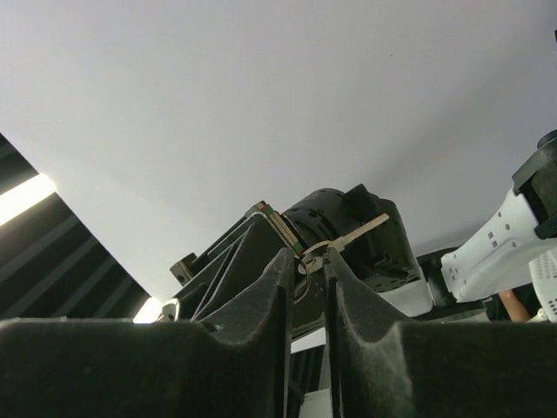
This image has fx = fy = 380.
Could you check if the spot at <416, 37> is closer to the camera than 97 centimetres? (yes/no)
Yes.
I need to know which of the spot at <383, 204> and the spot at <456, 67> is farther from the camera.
The spot at <456, 67>.
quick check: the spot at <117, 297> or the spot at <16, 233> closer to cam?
The spot at <16, 233>.
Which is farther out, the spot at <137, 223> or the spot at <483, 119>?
The spot at <137, 223>.
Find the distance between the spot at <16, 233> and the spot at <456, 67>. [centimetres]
241.0 centimetres.
